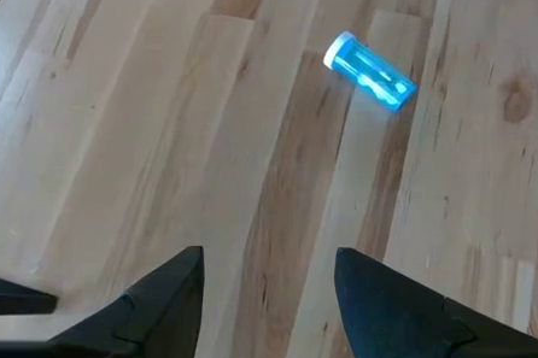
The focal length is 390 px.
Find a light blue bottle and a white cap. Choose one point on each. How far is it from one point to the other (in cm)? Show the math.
Light blue bottle: at (352, 60), depth ~ 27.0 cm
White cap: at (348, 36), depth ~ 26.9 cm
Difference across the image ~ 1.7 cm
Depth difference = 27.0 - 26.9 = 0.1 cm
Total distance = sqrt(difference across the image**2 + depth difference**2) = sqrt(1.7**2 + 0.1**2) = 1.7 cm
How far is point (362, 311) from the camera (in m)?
0.088
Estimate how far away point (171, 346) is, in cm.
7.1
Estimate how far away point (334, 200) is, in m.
0.263
